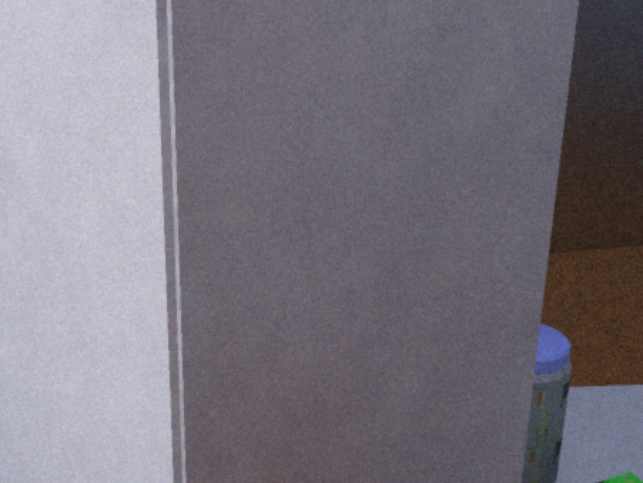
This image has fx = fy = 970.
dist the surface at (235, 63) to the surface at (384, 261) (cm)	15.0
the surface at (448, 12) → the surface at (542, 348) length (cm)	41.1
the surface at (384, 261) camera distance (cm)	51.2
viewer distance to the surface at (542, 348) (cm)	82.0
